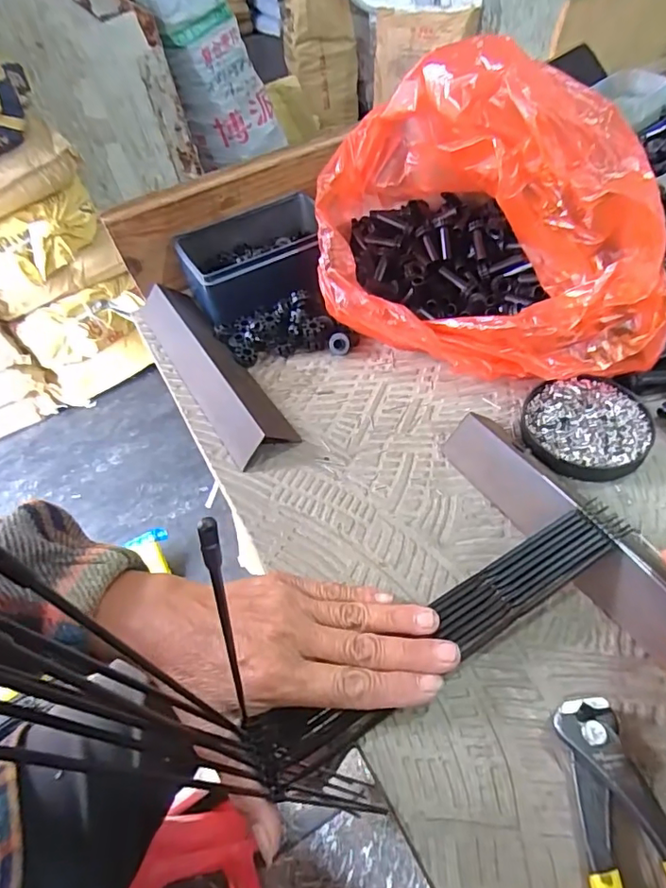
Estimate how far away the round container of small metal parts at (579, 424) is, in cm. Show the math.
Endpoints: (520, 428), (655, 428)
Real span ≈ 9.4 cm
Span in pixels = 655 - 520 = 135 px
Focal length ≈ 530 px
Depth = focal length · real span / span in pixels = 530 · 9.4 / 135 = 36.9 cm
